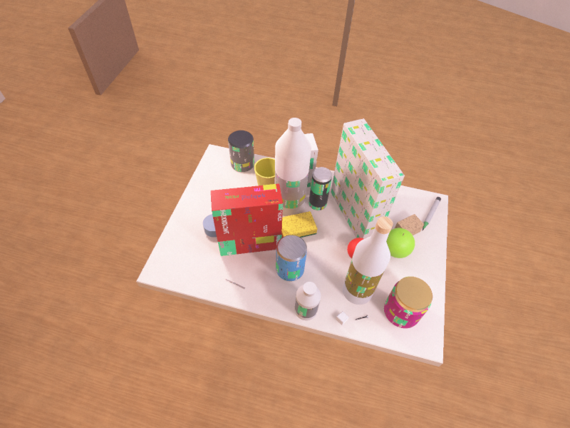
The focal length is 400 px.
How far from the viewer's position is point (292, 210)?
1.124m

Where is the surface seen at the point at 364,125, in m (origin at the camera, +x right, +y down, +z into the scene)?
(0.194, -0.216, 0.985)

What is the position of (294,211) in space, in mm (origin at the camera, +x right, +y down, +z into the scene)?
(27, -7, 1129)

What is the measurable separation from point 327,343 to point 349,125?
43.40 inches

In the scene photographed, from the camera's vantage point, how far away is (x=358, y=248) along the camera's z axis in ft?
2.822

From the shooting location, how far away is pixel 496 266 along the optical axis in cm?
201.4

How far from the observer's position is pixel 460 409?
5.322 ft

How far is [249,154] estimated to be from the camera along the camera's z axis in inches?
46.80

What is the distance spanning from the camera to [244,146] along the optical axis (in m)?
1.154

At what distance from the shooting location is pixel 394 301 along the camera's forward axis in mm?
909

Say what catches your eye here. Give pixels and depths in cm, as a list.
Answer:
- marker (431, 212): 115.4 cm
- jar (407, 302): 88.7 cm
- bottle (307, 301): 89.8 cm
- box (364, 178): 96.3 cm

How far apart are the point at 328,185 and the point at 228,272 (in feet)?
1.144

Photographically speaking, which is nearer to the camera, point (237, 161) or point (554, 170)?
point (237, 161)

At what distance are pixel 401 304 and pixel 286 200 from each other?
1.308 feet

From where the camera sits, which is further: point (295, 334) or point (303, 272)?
point (295, 334)

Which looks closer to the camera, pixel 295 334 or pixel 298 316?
pixel 298 316

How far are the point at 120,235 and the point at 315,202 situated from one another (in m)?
1.312

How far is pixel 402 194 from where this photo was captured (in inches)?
47.57
